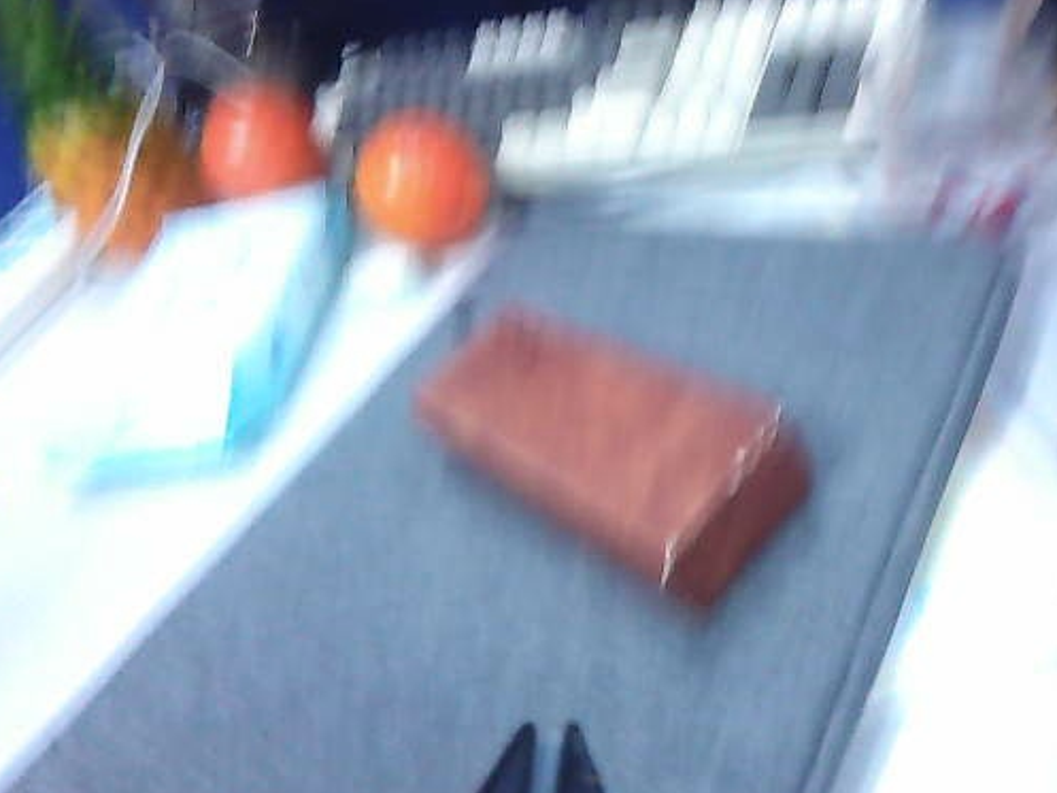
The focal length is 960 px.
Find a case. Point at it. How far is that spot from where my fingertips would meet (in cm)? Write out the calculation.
Where the fingertips would meet: pixel (547, 741), depth: about 9.6 cm
Case: pixel (615, 445), depth: about 32.5 cm
Ahead = object depth - fingertip depth = 32.5 - 9.6 = 22.9 cm
Right of the fingertips: about 0.2 cm
Down from the fingertips: about -1.0 cm
Total distance = sqrt(ahead^2 + right^2 + down^2) = sqrt(22.9^2 + 0.2^2 + (-1.0)^2) = 22.9 cm
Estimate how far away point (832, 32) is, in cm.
55.0
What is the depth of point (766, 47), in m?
0.563
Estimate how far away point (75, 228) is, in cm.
70.8
